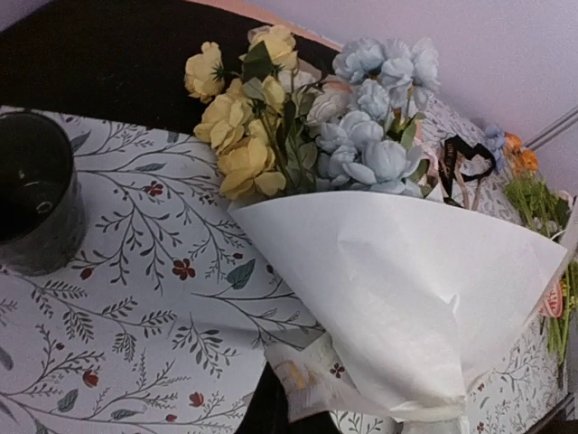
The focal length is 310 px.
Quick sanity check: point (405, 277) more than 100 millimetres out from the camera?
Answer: yes
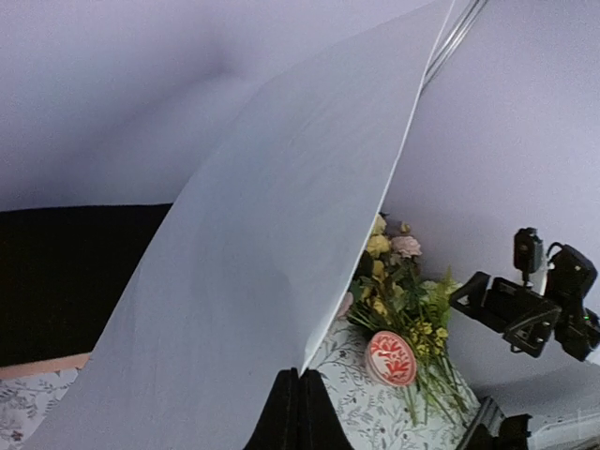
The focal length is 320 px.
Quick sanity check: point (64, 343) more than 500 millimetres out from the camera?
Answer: no
